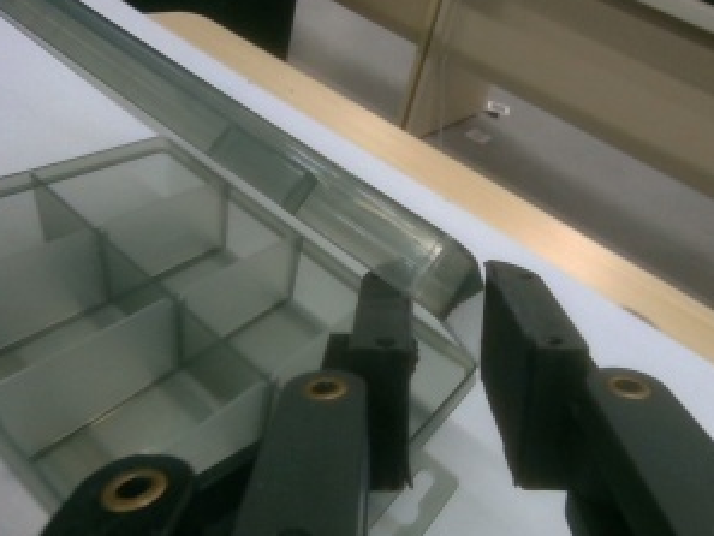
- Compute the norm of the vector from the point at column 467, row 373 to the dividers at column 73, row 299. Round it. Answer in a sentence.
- It comes to 16cm.
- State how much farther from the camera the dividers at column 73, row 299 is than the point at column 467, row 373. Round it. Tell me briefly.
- 3cm.
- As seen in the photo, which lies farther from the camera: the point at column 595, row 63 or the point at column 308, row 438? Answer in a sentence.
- It would be the point at column 595, row 63.
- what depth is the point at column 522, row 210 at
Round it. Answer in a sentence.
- Its depth is about 42cm.
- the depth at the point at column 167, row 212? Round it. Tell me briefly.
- 24cm or so.
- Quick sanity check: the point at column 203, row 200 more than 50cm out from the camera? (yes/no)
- no
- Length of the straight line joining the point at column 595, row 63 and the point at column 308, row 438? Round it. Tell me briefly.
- ~156cm
